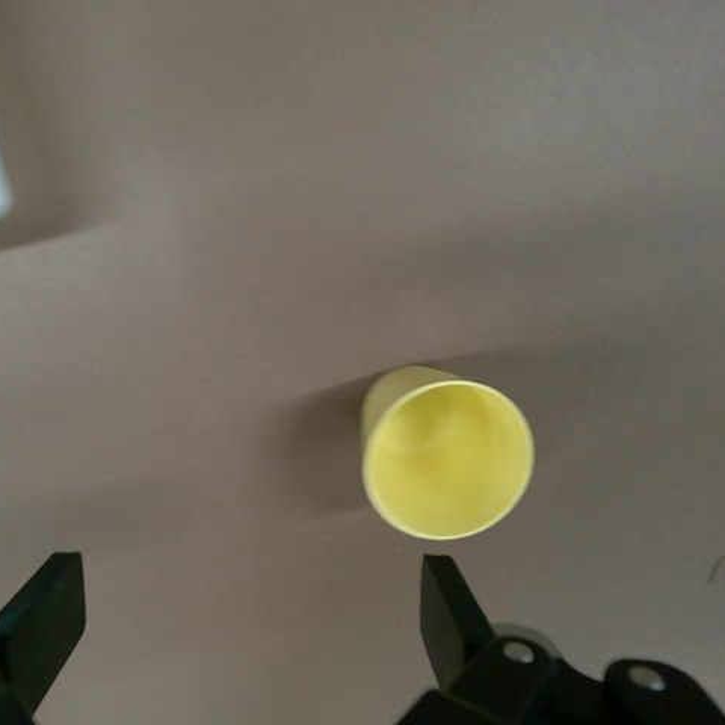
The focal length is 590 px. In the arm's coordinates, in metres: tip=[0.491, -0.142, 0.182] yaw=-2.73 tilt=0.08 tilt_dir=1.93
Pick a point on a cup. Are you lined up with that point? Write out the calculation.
Cup: at (446, 461)
Going straight down, the gripper lands at: (272, 420)
Offset right in the image ≈ 0.098 m
Offset up in the image ≈ -0.019 m
Image right, in the arm's axes = (cos(yaw), sin(yaw)) = (cos(-2.73), sin(-2.73)) = (-0.916, -0.400)
Image up, in the arm's axes = (-sin(yaw), cos(yaw)) = (0.400, -0.916)
Move = offset right · image right + offset up · image up = 0.098 · (-0.916, -0.400) + (-0.019) · (0.400, -0.916) = (-0.097, -0.022) m
New position = tip + move = (0.491, -0.142) + (-0.097, -0.022) = (0.394, -0.164) m
Distance to move = √((-0.097)² + (-0.022)²) = 0.099 m
Lined up (within 0.02 m)? 0.099 ≥ 0.02, so no
